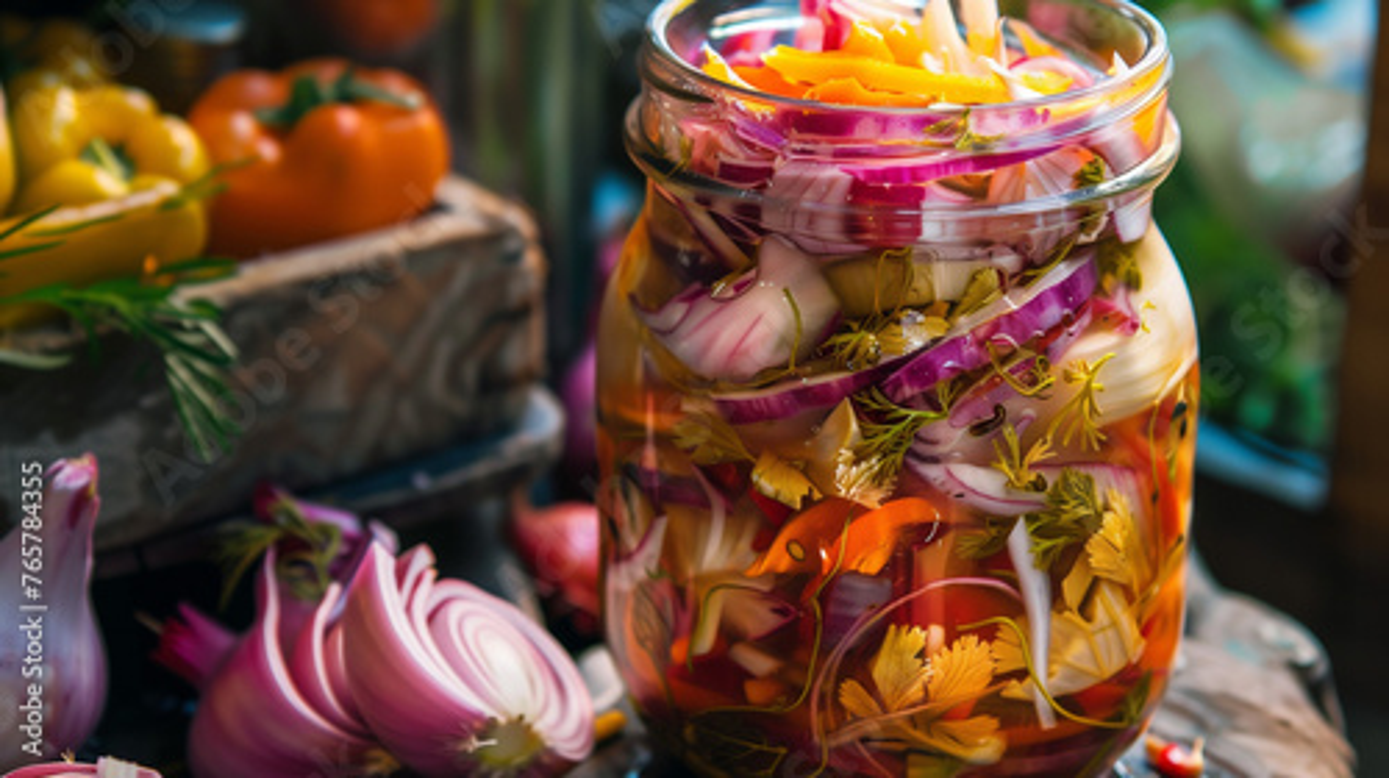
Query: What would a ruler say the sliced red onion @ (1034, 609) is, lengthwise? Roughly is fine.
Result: 33 mm.
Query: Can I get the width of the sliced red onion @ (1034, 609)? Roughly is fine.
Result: 4 mm.
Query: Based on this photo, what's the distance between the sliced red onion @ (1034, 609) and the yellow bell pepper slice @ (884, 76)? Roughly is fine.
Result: 89 mm.
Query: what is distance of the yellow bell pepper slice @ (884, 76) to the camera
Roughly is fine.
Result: 379 mm.
